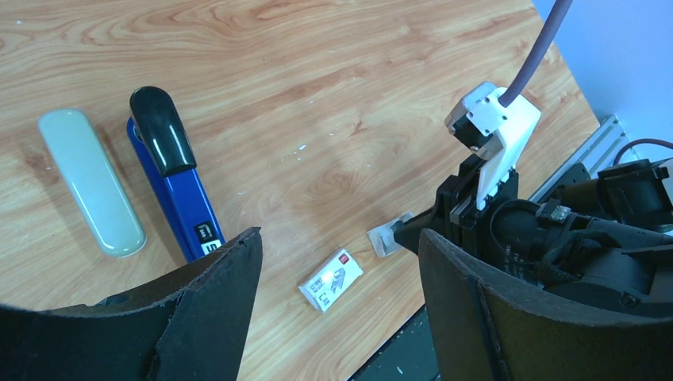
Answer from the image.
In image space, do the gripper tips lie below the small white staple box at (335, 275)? no
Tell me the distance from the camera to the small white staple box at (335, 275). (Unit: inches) 12.4 in
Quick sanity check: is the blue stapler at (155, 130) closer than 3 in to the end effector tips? no
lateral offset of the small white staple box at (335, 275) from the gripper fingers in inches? 0.2 in to the left
